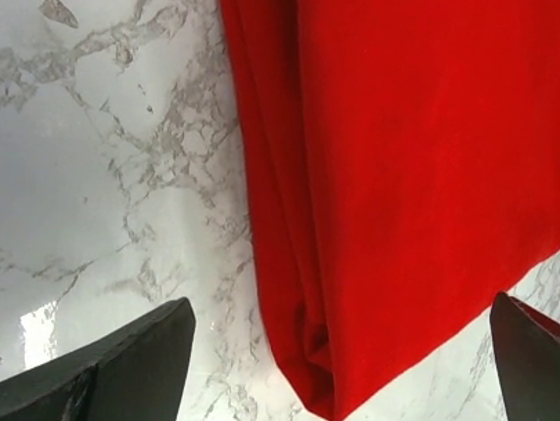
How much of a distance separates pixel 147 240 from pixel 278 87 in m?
0.06

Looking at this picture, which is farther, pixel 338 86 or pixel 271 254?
pixel 271 254

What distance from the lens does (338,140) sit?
159 mm

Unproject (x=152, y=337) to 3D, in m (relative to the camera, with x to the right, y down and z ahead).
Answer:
(-0.028, 0.028, 0.121)

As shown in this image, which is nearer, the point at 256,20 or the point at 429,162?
the point at 256,20

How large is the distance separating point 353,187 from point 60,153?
0.269 feet

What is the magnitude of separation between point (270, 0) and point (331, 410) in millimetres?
144

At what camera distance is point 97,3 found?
0.486 feet

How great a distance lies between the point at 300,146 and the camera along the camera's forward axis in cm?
17.1

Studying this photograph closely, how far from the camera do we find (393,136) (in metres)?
0.17

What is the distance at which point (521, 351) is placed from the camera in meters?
0.12

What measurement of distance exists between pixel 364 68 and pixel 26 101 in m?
0.09

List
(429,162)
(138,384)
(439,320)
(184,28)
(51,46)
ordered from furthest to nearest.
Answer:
(439,320), (429,162), (184,28), (51,46), (138,384)

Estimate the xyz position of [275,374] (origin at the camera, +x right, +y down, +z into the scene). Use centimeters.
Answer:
(-0.2, 6.8, 22.4)

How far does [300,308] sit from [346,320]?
0.03m

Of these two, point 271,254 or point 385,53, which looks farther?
point 271,254

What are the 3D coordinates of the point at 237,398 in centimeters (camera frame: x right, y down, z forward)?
(-1.7, 7.4, 21.3)

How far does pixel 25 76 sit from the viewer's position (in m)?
0.14

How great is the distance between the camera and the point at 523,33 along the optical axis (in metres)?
0.21

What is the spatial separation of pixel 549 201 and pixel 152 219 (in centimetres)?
20.5

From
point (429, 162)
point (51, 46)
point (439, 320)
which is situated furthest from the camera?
point (439, 320)

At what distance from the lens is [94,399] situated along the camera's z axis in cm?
9.3

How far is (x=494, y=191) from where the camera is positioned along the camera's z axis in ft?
0.73
